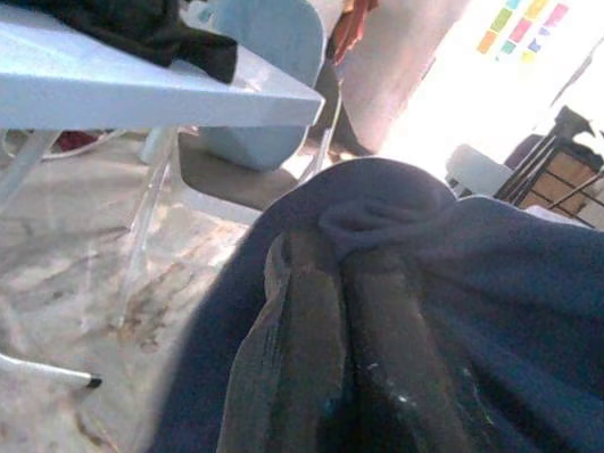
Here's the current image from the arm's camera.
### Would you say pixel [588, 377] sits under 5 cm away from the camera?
No

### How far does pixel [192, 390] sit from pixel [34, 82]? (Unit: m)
0.293

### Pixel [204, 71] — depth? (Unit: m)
0.501

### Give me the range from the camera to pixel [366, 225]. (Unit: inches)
3.8

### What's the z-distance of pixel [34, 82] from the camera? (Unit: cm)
31.1

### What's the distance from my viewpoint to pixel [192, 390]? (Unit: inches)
3.9

